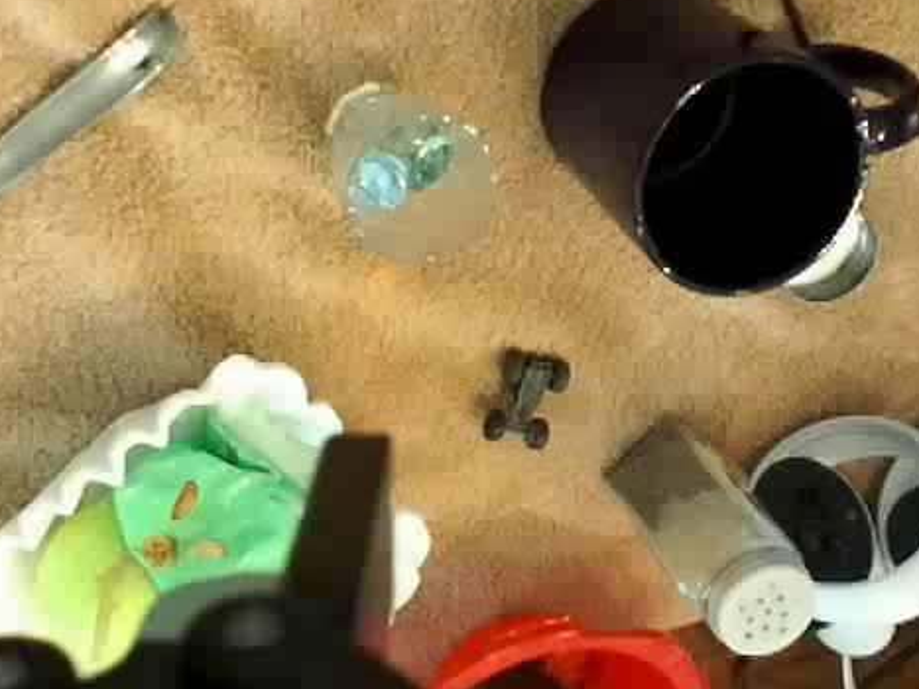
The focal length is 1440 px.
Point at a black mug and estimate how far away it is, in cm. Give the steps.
Location: (748, 130)
Edges: (544, 86), (859, 198)
Size in pixels = sqrt((859 - 544)^2 + (198 - 86)^2) = 334 px
Physical size ≈ 11.6 cm
Depth = focal length * physical size / size in pixels = 1440 * 11.6 / 334 = 50.0 cm
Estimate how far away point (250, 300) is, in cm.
52.6
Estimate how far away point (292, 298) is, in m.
0.53
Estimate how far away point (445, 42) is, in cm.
50.3
